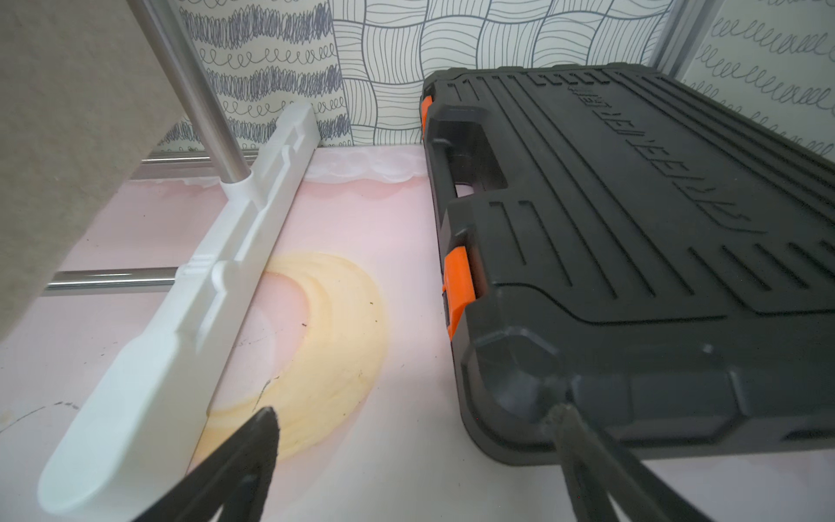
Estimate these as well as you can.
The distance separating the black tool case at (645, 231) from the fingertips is 16cm.
